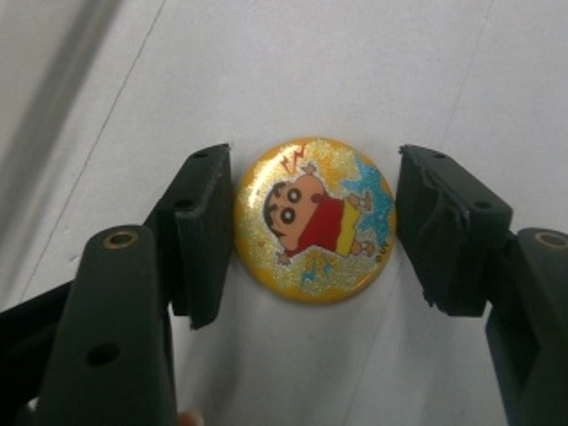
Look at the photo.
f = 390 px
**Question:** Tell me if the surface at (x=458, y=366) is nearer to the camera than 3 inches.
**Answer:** No

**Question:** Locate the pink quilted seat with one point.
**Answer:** Not visible

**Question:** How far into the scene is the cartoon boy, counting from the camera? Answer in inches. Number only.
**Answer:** 3.9

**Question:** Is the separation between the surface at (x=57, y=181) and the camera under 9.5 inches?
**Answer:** Yes

